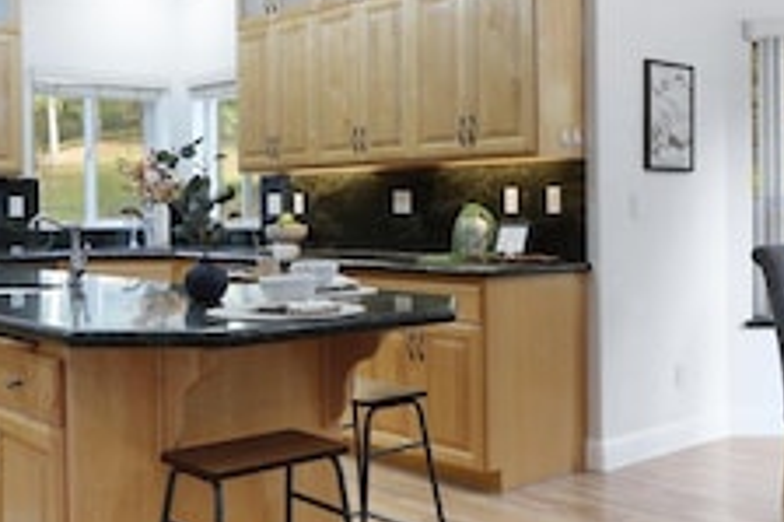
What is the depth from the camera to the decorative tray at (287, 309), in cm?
266.0
